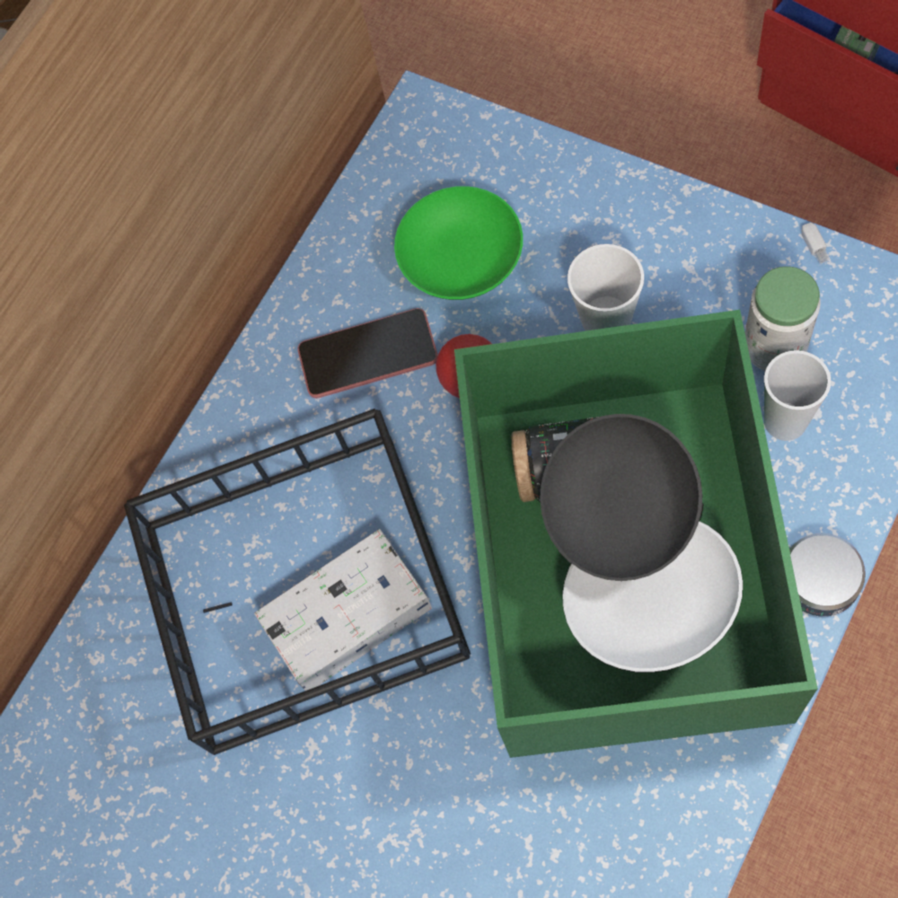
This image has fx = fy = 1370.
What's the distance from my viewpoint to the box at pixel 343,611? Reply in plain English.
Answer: The box at pixel 343,611 is at a depth of 1.48 m.
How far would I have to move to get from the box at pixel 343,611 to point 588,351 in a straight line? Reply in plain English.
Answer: A straight line from the box at pixel 343,611 to point 588,351 would be 0.38 m long.
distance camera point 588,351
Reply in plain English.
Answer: The estimated depth of point 588,351 from the camera is 1.46 m.
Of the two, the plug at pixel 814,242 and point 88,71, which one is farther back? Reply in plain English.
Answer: Between point 88,71 and the plug at pixel 814,242, the one that lies farther from the camera is the plug at pixel 814,242.
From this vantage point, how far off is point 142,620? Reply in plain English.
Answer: The camera sees point 142,620 at a depth of 1.55 m.
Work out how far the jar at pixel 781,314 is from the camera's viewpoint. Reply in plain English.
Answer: The jar at pixel 781,314 sits 1.46 m from the camera.
